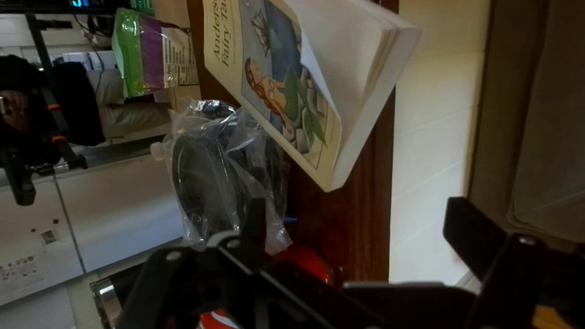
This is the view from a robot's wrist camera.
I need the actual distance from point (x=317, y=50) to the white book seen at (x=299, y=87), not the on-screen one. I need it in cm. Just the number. 2.8
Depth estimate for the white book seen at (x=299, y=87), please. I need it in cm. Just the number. 22.6
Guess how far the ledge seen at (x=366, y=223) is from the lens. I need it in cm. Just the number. 27.2
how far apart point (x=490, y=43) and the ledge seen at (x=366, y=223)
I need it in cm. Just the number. 39.3
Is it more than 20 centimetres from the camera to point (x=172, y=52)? Yes.
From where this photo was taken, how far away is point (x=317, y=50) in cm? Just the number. 20.9
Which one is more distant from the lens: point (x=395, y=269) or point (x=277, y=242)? point (x=395, y=269)
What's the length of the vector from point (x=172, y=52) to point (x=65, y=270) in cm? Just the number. 225.7
